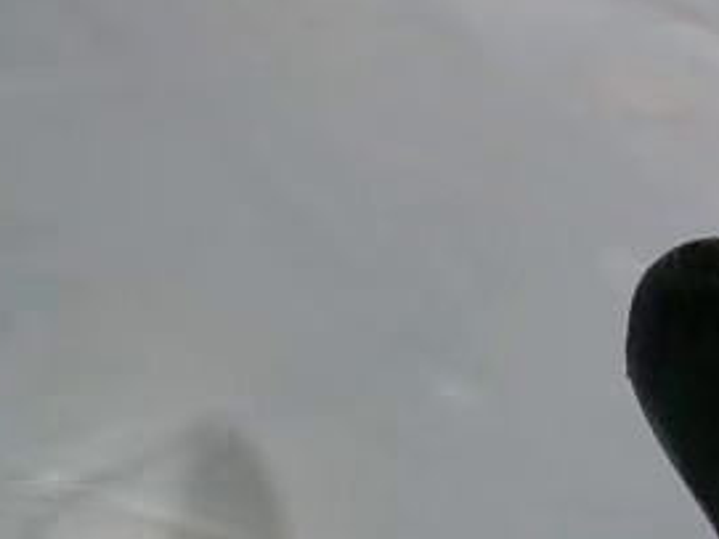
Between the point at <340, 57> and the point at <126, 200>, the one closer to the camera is the point at <126, 200>.
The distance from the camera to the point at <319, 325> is 25 cm.
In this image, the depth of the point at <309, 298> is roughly 26 cm.
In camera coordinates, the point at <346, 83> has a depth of 38 cm.
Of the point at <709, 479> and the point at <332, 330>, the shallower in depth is the point at <709, 479>.
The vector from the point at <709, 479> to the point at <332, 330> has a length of 16 cm.
